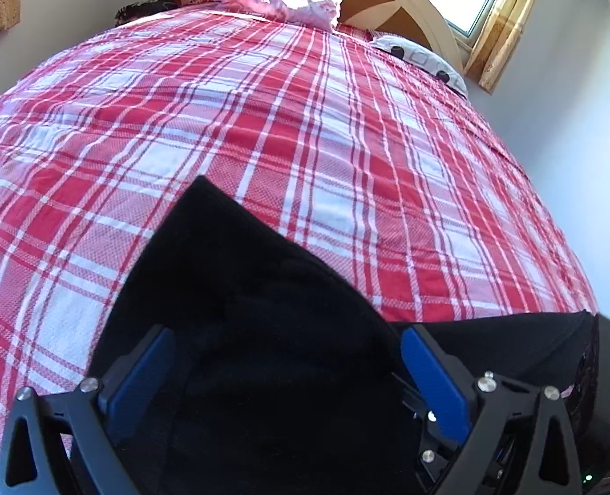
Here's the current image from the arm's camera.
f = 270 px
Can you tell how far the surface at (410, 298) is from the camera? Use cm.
21.1
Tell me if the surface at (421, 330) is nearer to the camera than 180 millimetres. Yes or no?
Yes
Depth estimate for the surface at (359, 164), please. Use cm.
30.4
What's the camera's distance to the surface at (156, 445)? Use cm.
9.7
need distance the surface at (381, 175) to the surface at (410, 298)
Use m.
0.157
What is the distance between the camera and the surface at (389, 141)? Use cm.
36.8
